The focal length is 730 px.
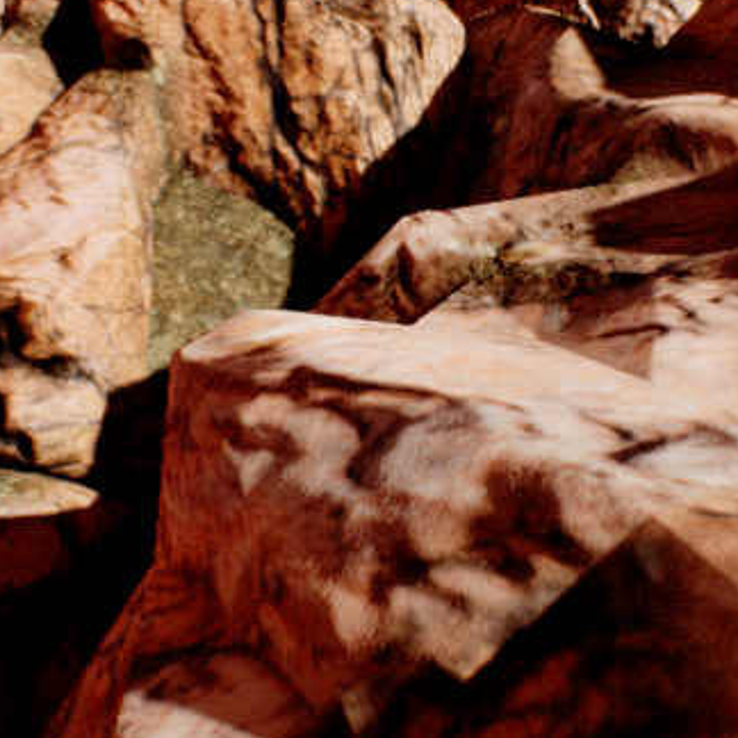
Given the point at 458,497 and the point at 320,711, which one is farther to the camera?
the point at 458,497

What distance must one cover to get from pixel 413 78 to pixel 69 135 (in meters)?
10.2

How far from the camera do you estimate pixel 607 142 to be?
47.6 feet

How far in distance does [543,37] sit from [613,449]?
20.9m

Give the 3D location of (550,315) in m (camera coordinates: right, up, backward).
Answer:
(2.84, 0.86, -11.01)

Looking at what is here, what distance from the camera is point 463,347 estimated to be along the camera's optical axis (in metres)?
7.54

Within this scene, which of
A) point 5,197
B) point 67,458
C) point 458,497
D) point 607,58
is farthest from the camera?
point 607,58

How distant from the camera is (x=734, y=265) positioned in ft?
32.4

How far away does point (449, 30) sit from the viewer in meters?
24.0

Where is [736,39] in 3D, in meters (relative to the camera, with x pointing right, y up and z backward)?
(12.30, 11.03, -21.68)

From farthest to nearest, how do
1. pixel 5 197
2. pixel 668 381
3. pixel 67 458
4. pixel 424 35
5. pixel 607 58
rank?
1. pixel 424 35
2. pixel 607 58
3. pixel 5 197
4. pixel 67 458
5. pixel 668 381

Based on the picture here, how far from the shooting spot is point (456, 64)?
24299 mm

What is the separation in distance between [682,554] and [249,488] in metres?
3.31

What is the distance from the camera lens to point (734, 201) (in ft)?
40.8

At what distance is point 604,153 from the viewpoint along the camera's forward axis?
14.4 m

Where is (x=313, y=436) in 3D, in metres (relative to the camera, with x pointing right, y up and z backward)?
(-0.40, -0.50, -6.12)

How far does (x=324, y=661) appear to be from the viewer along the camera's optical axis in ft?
15.6

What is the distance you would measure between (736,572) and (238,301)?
1715 centimetres

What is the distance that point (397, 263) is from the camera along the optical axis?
13.0 meters

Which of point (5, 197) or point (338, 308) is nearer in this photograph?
point (338, 308)

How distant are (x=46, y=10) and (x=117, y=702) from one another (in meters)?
21.1

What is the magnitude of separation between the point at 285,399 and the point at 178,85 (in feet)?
57.9

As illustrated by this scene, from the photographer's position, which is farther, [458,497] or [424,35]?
[424,35]
